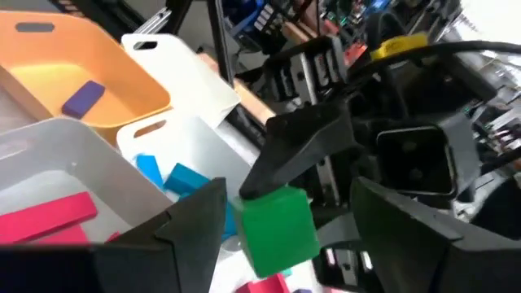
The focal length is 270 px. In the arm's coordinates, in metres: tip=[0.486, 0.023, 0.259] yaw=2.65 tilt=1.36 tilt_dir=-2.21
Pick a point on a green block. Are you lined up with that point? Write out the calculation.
Green block: at (273, 218)
Where the gripper would land if lowered vertically: (280, 196)
Error right in the image ≈ 0.001 m
Error up in the image ≈ -0.008 m
Image right, in the arm's axes = (cos(yaw), sin(yaw)) = (cos(2.65), sin(2.65)) = (-0.882, 0.472)
Image up, in the arm's axes = (-sin(yaw), cos(yaw)) = (-0.472, -0.882)
Move = error right · image right + error up · image up = 0.001 · (-0.882, 0.472) + (-0.008) · (-0.472, -0.882) = (0.003, 0.008) m
Goal = tip + move = (0.486, 0.023) + (0.003, 0.008) = (0.489, 0.031) m
Length of the move = √(0.003² + 0.008²) = 0.009 m
Lined up (within 0.02 m)? 0.009 < 0.02, so yes
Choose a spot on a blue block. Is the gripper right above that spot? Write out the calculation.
Blue block: at (185, 181)
Where the gripper would land if lowered vertically: (280, 196)
Error right in the image ≈ 0.005 m (measured in the arm's xy plane; from this camera angle, the point appears left of the landing spot)
Error up in the image ≈ 0.188 m
Image right, in the arm's axes = (cos(yaw), sin(yaw)) = (cos(2.65), sin(2.65)) = (-0.882, 0.472)
Image up, in the arm's axes = (-sin(yaw), cos(yaw)) = (-0.472, -0.882)
Move = error right · image right + error up · image up = 0.005 · (-0.882, 0.472) + 0.188 · (-0.472, -0.882) = (-0.093, -0.163) m
Goal = tip + move = (0.486, 0.023) + (-0.093, -0.163) = (0.393, -0.140) m
Length of the move = √((-0.093)² + (-0.163)²) = 0.188 m
Lined up (within 0.02 m)? 0.188 ≥ 0.02, so no
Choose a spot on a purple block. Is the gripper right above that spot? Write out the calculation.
Purple block: at (85, 97)
Where the gripper would land if lowered vertically: (280, 196)
Error right in the image ≈ -0.170 m
Error up in the image ≈ 0.274 m
Image right, in the arm's axes = (cos(yaw), sin(yaw)) = (cos(2.65), sin(2.65)) = (-0.882, 0.472)
Image up, in the arm's axes = (-sin(yaw), cos(yaw)) = (-0.472, -0.882)
Move = error right · image right + error up · image up = -0.170 · (-0.882, 0.472) + 0.274 · (-0.472, -0.882) = (0.021, -0.322) m
Goal = tip + move = (0.486, 0.023) + (0.021, -0.322) = (0.507, -0.299) m
Length of the move = √(0.021² + (-0.322)²) = 0.323 m
Lined up (within 0.02 m)? 0.323 ≥ 0.02, so no
